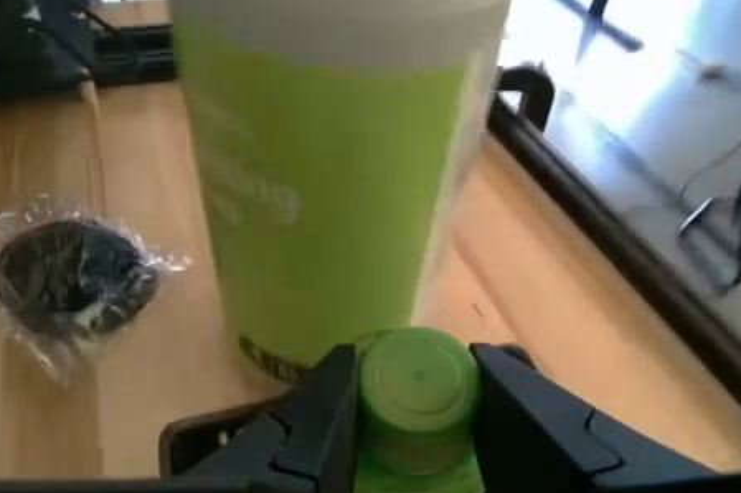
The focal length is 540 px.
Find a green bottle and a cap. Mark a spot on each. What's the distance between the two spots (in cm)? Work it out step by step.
Green bottle: at (418, 483), depth ≈ 9.7 cm
Cap: at (418, 371), depth ≈ 9.3 cm
Gap across the image ≈ 2.1 cm
Depth gap = 9.7 - 9.3 = 0.4 cm
Straight-line distance = sqrt(gap across the image^2 + depth gap^2) = sqrt(2.1^2 + 0.4^2) = 2.1 cm
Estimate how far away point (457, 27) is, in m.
0.132
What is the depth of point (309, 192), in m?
0.166
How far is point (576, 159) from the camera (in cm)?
196.5
